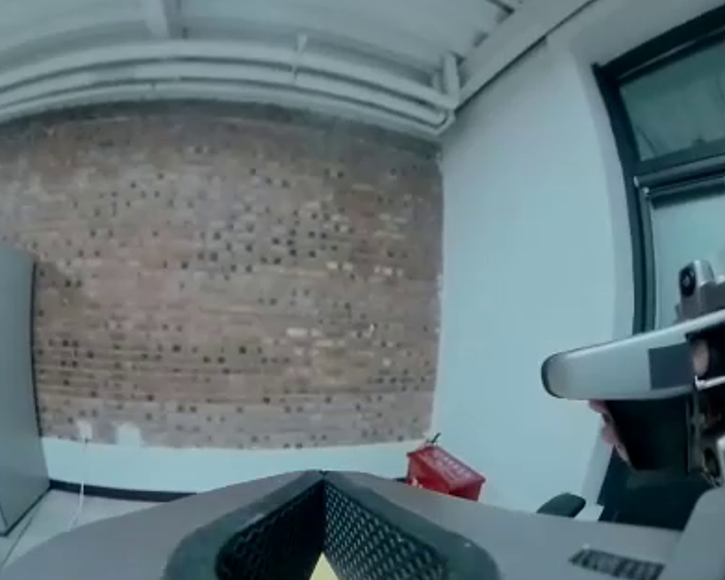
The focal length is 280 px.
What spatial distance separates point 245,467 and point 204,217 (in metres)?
1.479

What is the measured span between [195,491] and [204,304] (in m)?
1.138

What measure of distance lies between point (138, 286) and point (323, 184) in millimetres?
1218

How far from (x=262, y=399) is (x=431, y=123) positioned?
79.79 inches

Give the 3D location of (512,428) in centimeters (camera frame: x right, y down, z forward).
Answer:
(79.9, 68.6, 127.4)

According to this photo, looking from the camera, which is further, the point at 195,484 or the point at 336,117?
the point at 336,117

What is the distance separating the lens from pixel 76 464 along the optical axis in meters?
0.915

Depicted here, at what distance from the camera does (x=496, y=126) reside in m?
1.548

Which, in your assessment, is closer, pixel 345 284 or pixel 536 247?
pixel 536 247

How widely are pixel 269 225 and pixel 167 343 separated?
34.34 inches

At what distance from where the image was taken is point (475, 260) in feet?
5.548

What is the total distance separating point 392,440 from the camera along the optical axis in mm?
1723

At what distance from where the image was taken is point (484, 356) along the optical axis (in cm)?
154.1

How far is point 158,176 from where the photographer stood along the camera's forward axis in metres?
1.301

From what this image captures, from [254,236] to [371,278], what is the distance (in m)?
0.739

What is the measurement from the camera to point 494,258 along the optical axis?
1.554 m

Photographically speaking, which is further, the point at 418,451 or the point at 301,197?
the point at 301,197

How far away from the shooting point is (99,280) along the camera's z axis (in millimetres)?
1128

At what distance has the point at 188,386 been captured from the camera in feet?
4.168

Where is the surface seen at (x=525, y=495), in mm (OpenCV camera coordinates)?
(857, 978, 1093)

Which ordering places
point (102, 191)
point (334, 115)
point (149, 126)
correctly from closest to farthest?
point (102, 191), point (149, 126), point (334, 115)

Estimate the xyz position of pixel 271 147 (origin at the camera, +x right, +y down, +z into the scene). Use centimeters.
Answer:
(-51.8, -87.5, 157.1)

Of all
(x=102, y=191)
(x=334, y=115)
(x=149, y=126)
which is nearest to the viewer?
(x=102, y=191)
